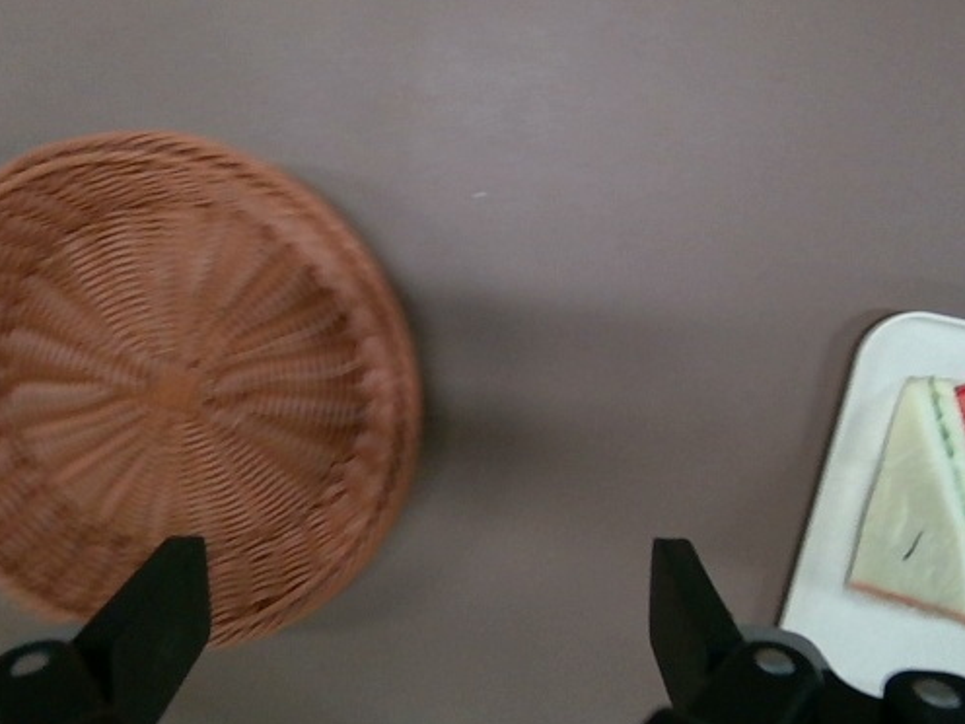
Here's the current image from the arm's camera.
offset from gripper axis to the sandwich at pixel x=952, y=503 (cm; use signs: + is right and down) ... (30.3, 12.0)
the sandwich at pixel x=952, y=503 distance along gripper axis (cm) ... 29.0
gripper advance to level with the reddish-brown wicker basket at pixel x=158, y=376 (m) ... 0.292
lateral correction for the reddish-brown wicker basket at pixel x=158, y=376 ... left
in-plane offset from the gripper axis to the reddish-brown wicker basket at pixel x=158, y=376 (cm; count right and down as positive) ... (-18.8, 3.8)
